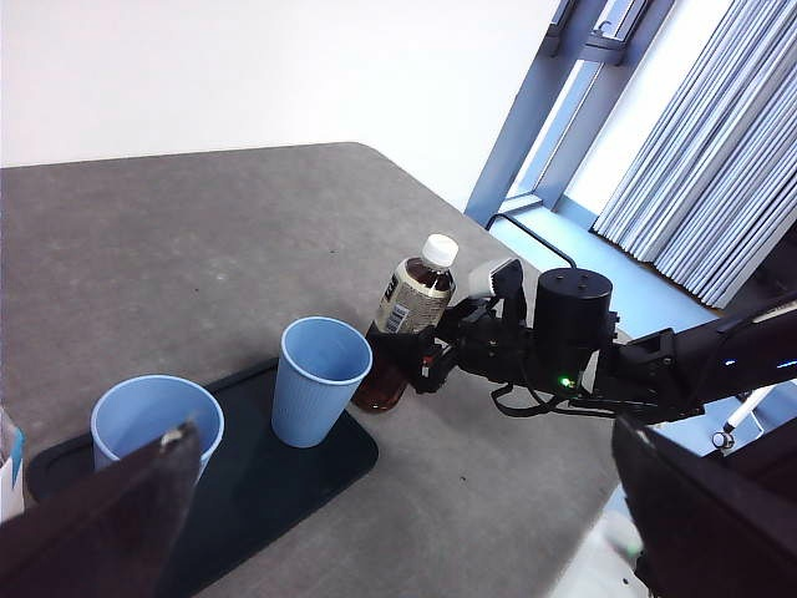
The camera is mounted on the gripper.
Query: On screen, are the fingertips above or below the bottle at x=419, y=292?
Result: In the picture, the fingertips are below the bottle at x=419, y=292.
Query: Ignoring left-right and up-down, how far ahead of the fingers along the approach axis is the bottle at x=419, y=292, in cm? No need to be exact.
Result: About 39 centimeters, forward only.
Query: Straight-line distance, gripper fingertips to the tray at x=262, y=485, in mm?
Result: Estimated at 427 millimeters.
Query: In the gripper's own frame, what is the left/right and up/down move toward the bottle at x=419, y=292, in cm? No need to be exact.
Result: Move the gripper 1 centimeter to the right and 11 centimeters down.
